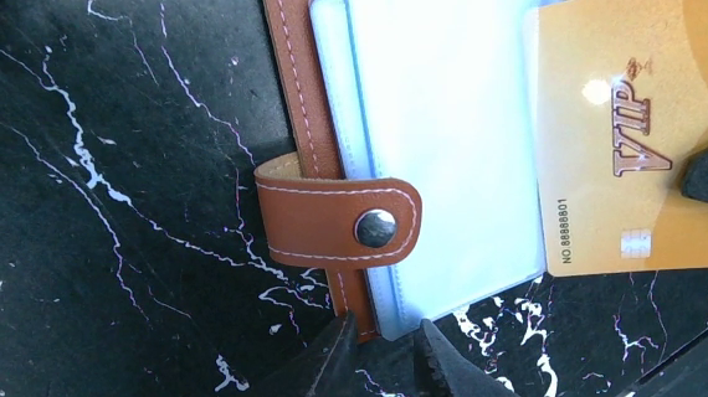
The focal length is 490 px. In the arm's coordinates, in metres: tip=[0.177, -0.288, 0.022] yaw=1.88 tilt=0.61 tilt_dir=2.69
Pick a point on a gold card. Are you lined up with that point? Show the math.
Gold card: at (644, 63)
Where the gripper would land if lowered vertically: (382, 328)
Offset right in the image ≈ 0.066 m
Offset up in the image ≈ 0.075 m
Image right, in the arm's axes = (cos(yaw), sin(yaw)) = (cos(1.88), sin(1.88)) = (-0.304, 0.953)
Image up, in the arm's axes = (-sin(yaw), cos(yaw)) = (-0.953, -0.304)
Move = offset right × image right + offset up × image up = 0.066 × (-0.304, 0.953) + 0.075 × (-0.953, -0.304) = (-0.092, 0.040) m
Target = tip + move = (0.177, -0.288) + (-0.092, 0.040) = (0.085, -0.248) m
Length of the move = √((-0.092)² + 0.040²) = 0.100 m
Lined up (within 0.02 m)? 0.100 ≥ 0.02, so no
